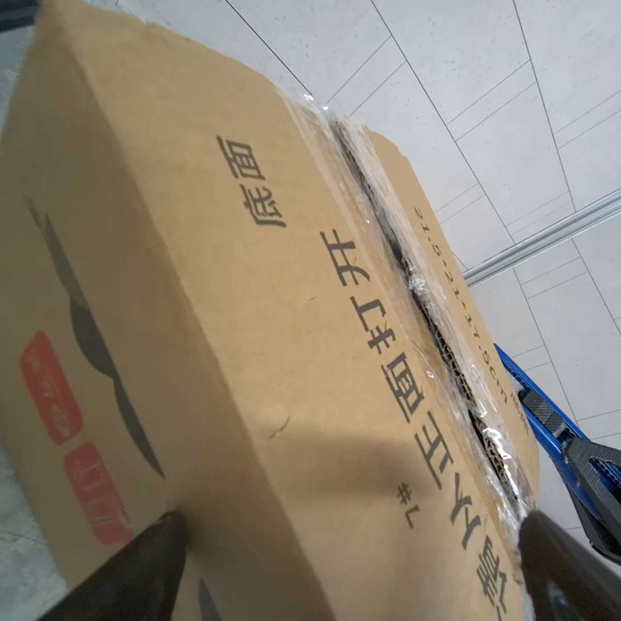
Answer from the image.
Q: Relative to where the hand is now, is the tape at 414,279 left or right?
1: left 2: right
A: 2
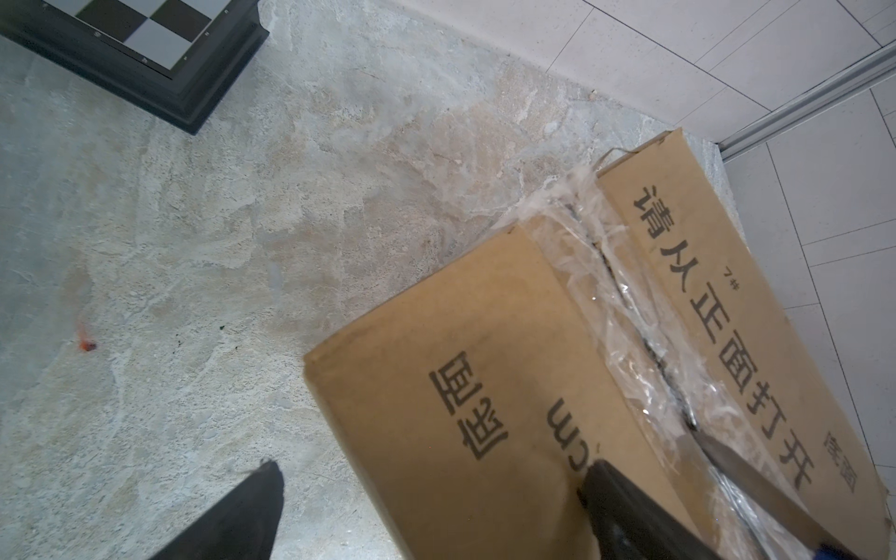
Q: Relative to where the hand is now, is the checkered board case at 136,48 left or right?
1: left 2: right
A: 1
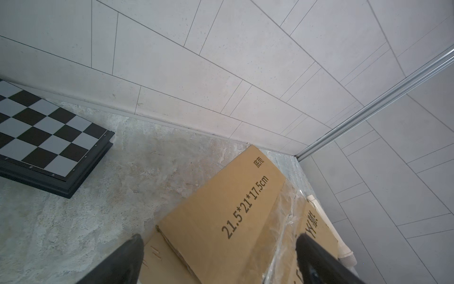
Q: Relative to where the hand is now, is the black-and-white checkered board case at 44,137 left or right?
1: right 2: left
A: 2
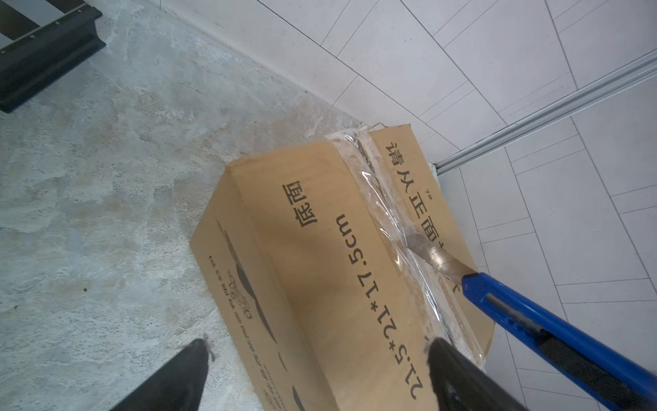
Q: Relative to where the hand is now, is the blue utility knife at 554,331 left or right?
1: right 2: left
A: 1
